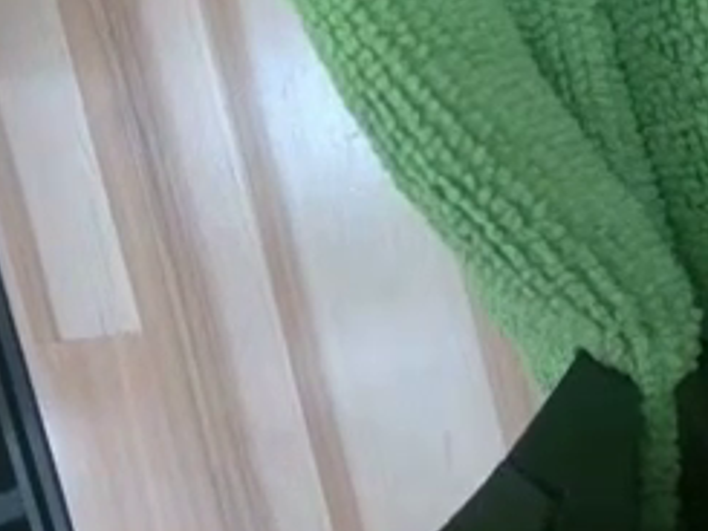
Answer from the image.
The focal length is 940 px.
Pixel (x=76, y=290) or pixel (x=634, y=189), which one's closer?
Pixel (x=634, y=189).
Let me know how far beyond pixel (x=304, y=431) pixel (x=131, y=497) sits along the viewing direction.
4.7 centimeters.
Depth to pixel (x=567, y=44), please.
10.6 centimeters.
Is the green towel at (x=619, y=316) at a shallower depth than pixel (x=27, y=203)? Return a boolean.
True
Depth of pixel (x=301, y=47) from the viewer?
13.9 centimeters.
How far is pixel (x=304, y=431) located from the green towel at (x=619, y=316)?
7.7 centimeters.
